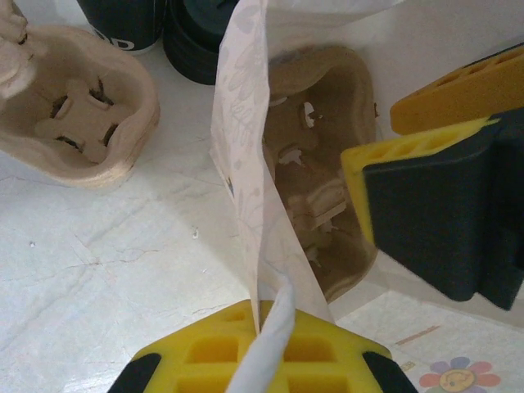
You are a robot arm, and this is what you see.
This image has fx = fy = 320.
### The brown pulp cup carrier @ (x=80, y=108): lateral and vertical shift needed to align the TCP?
Left by 14.8 centimetres, then up by 2.2 centimetres

### how much further does the gripper need to advance to be level with the brown pulp cup carrier @ (x=80, y=108)
~20.5 centimetres

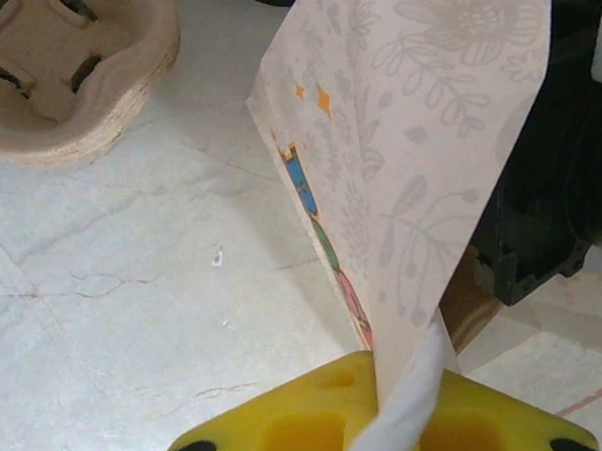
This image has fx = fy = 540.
### The brown pulp cup carrier: lateral and vertical shift needed to align the TCP?
Left by 14.6 centimetres, then up by 3.5 centimetres

### how much further does the gripper need to advance to be level with the brown pulp cup carrier
~19.0 centimetres

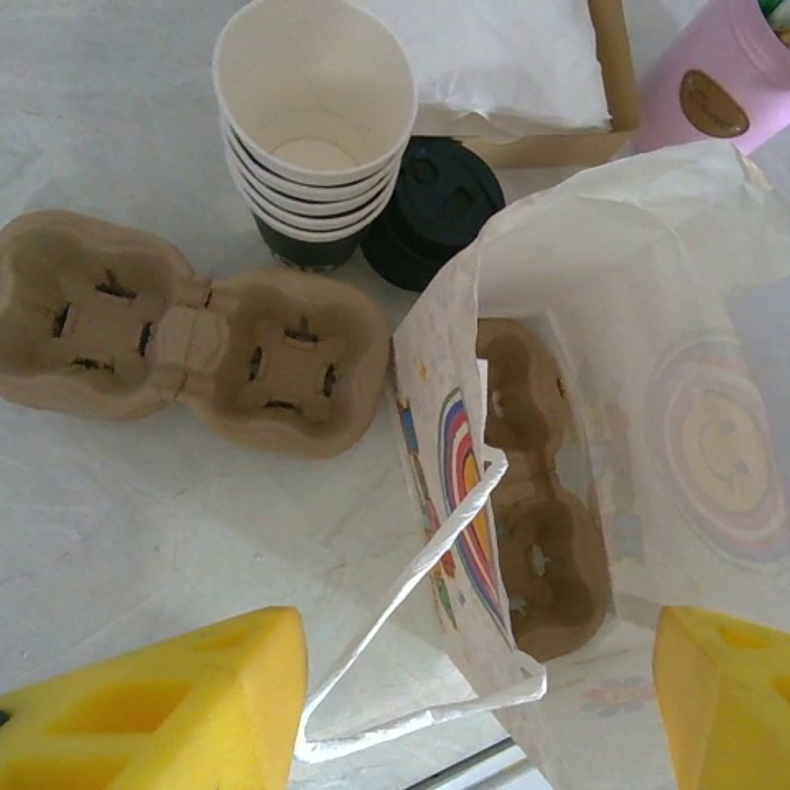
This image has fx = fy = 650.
### how much further does the gripper need to advance to be level with the brown cup carrier @ (x=86, y=320)
~29.1 centimetres

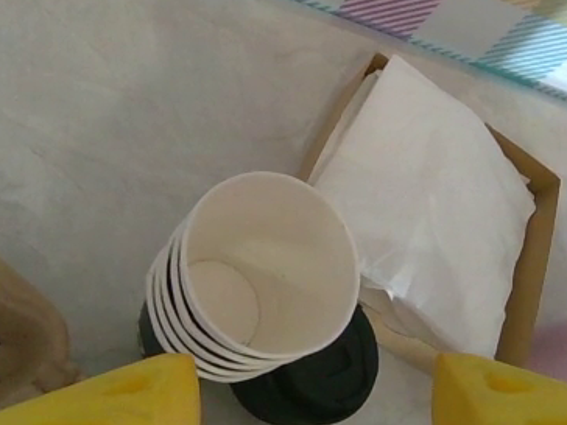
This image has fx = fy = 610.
### how much further does the gripper need to advance to be level with the black lid @ (x=321, y=388)
~20.7 centimetres

